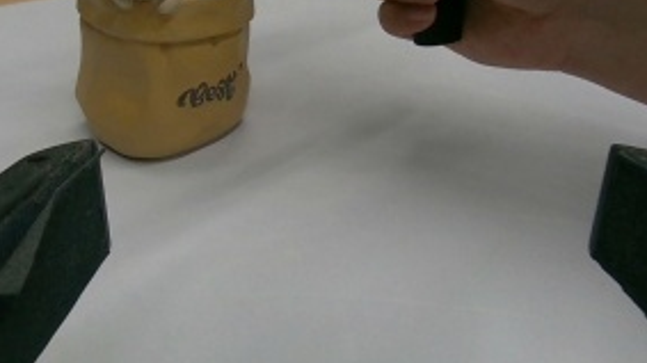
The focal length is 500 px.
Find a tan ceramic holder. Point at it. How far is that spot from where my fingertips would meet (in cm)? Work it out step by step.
Where the fingertips would meet: pixel (340, 168), depth ≈ 11.4 cm
Tan ceramic holder: pixel (163, 74), depth ≈ 21.0 cm
Forward = object depth - fingertip depth = 21.0 - 11.4 = 9.6 cm
Right of the fingertips ≈ -6.6 cm
Down from the fingertips ≈ -3.3 cm
Total distance = √(forward² + right² + down²) = √(9.6² + (-6.6)² + (-3.3)²) = 12.1 cm
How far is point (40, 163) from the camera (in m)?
0.079
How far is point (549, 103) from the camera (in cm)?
34.4
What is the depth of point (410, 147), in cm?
27.4
